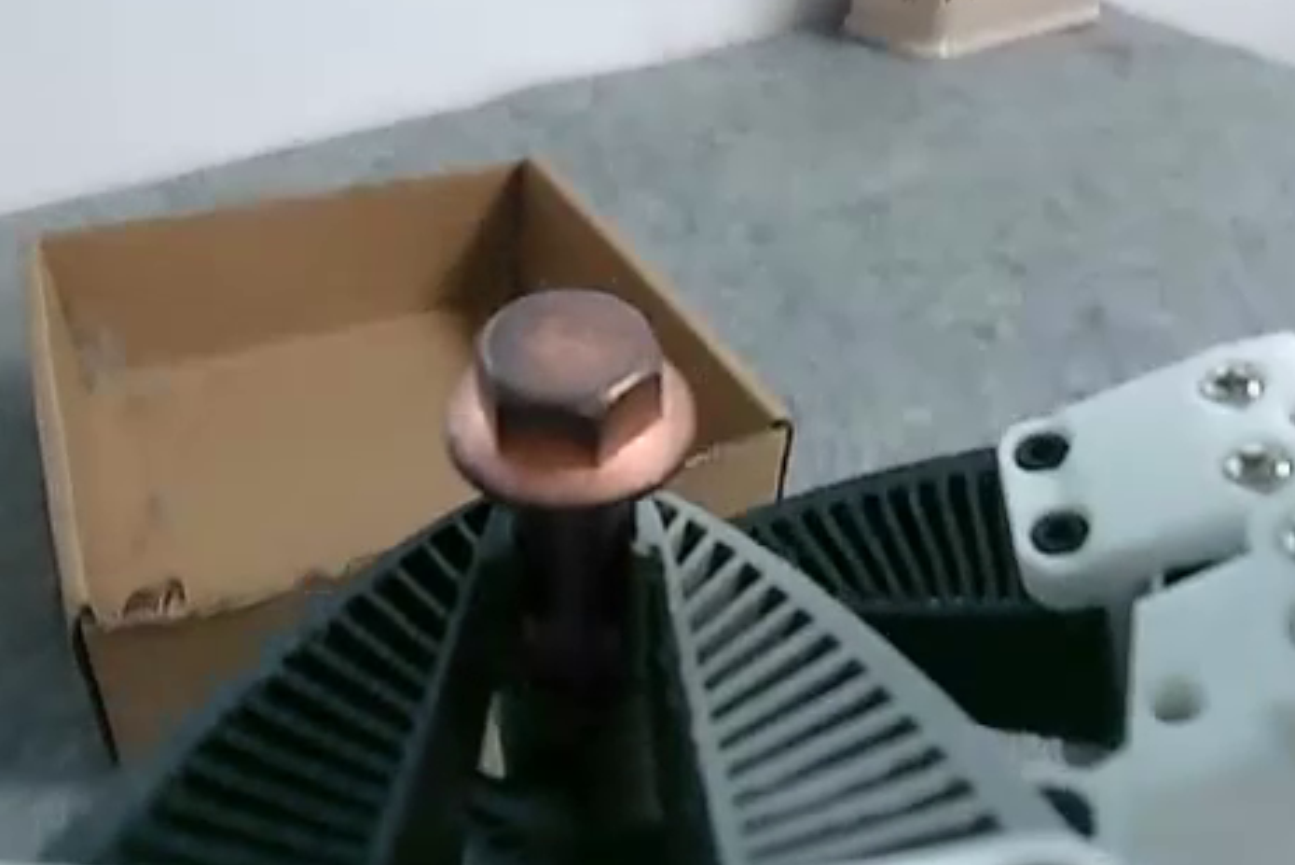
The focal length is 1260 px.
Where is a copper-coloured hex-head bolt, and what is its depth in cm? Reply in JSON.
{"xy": [571, 412], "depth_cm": 10.1}
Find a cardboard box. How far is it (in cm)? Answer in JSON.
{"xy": [247, 365], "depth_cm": 38.4}
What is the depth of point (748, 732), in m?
0.091
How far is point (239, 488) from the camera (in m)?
0.336
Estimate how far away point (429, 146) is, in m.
0.536
